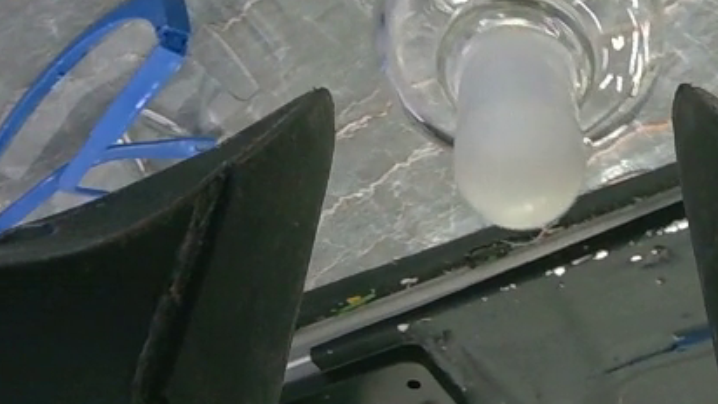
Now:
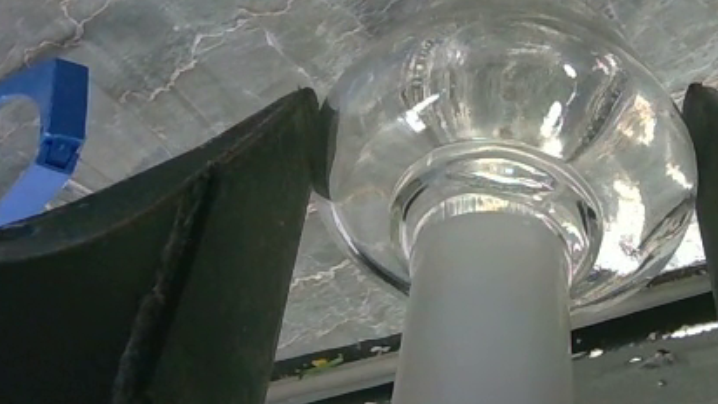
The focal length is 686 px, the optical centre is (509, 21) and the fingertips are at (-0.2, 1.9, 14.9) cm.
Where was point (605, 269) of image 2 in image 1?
[609, 93]
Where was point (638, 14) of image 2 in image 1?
out of view
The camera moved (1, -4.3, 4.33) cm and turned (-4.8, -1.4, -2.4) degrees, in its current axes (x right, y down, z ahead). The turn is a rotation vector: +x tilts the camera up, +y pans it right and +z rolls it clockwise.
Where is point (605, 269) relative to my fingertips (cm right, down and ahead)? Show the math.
Same point in image 1: (609, 93)
Lens distortion: small
Corrected for the turn = (609, 93) rotated by (4.8, 1.4, 2.4) degrees = (624, 40)
Parallax in y = 40 − 269 = -229 px
Pixels from centre = 40 − 21 = 19 px
Depth = (focal length × move down − pixels from centre × move ahead) ÷ parallax = (686 × (-4.3) − 19 × 4.33) ÷ (-229) = (-2949.8 − 82.27) ÷ (-229) = -3032.07 ÷ (-229) = 13.2 cm
Right of the camera = (x − centre x) × depth ÷ focal length = (605 − 509) × 13.2 ÷ 686 = 1.8 cm
Down from the camera = (y − centre y) × depth ÷ focal length = (269 − 21) × 13.2 ÷ 686 = 4.8 cm
Offset = (right, down, depth) − fingertips = (1.8, 4.8, 13.2) − (-0.2, 1.9, 14.9) = (2.0, 2.9, -1.7) cm
Between the fingers? maybe
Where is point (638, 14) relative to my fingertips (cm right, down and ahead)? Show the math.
Same point in image 1: out of view, so can't triangulate
Depth ≈ 16.8 cm
Right of the camera = (x − centre x) × depth ÷ focal length = (638 − 509) × 16.8 ÷ 686 = 3.2 cm
Down from the camera = (y − centre y) × depth ÷ focal length = (14 − 21) × 16.8 ÷ 686 = -0.2 cm
Offset = (right, down, depth) − fingertips = (3.2, -0.2, 16.8) − (-0.2, 1.9, 14.9) = (3.4, -2.1, 1.9) cm
Between the fingers? no
